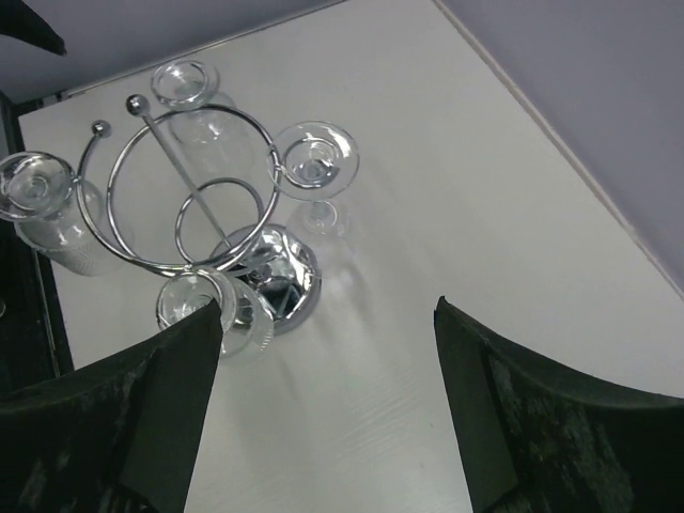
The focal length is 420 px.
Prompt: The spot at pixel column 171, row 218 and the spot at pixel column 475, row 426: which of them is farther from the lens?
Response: The spot at pixel column 171, row 218.

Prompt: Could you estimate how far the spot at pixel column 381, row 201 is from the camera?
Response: 57.4 centimetres.

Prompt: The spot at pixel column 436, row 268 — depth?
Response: 53.4 centimetres.

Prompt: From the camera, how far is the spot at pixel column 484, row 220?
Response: 56.0 centimetres.

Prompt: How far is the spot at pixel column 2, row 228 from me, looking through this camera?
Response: 55.4 centimetres.

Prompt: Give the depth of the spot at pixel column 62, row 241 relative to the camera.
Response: 32.0 centimetres.

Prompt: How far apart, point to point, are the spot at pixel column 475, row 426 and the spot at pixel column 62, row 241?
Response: 33.5 centimetres.

